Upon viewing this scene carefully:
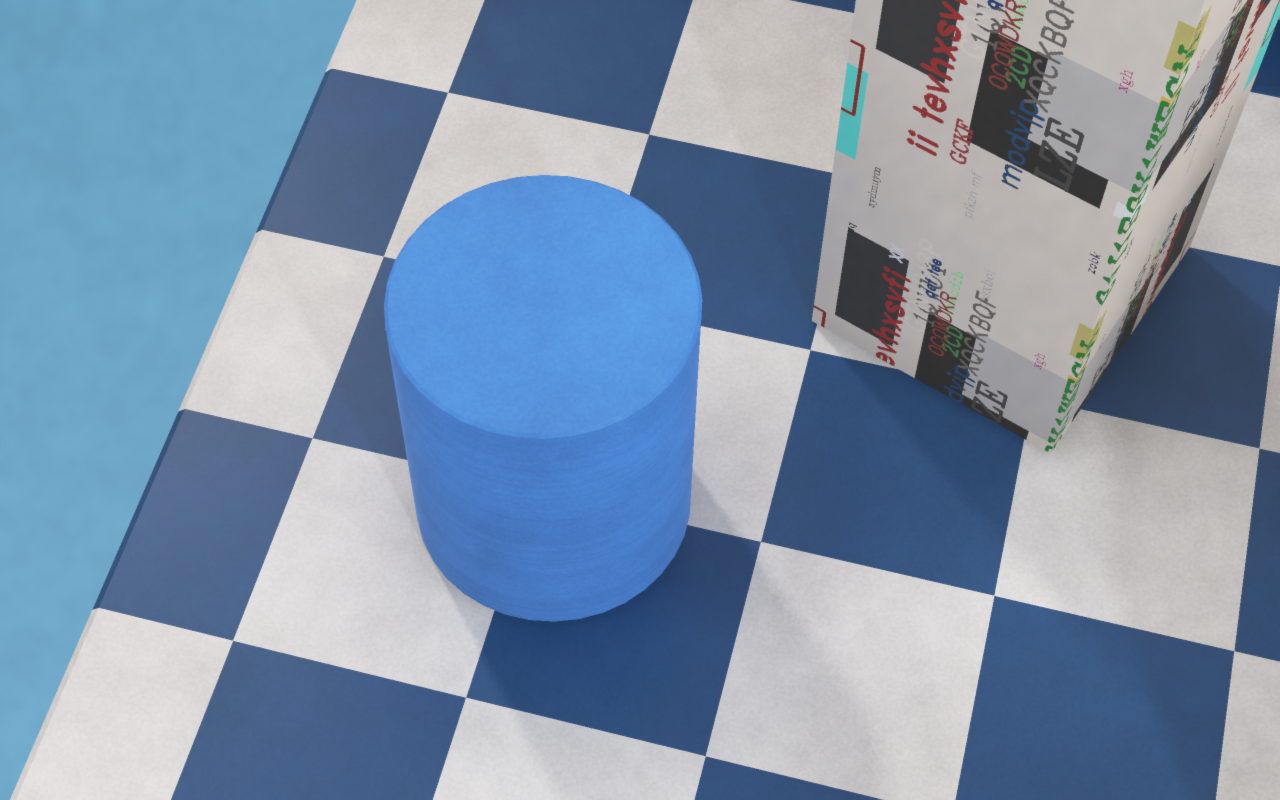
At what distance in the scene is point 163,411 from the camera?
1545mm

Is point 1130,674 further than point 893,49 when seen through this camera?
Yes

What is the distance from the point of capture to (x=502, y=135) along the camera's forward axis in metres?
0.543

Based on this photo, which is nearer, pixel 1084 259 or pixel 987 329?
pixel 1084 259

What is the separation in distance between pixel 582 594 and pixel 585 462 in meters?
0.056

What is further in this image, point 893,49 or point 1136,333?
point 1136,333

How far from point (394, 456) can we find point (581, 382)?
96 millimetres

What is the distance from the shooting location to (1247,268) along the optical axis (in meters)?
0.524

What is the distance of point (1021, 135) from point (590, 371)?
0.095m

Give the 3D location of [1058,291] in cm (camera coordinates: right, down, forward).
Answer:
(8.7, -2.3, 44.9)

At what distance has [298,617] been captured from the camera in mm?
473

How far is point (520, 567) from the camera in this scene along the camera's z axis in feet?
1.481

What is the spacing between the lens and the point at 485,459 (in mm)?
416

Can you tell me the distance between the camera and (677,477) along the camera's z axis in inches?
17.71

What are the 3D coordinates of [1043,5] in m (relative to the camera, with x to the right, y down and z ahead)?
(0.073, -0.071, 0.389)

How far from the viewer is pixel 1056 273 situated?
44.5 centimetres

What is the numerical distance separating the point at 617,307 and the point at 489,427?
0.036 metres
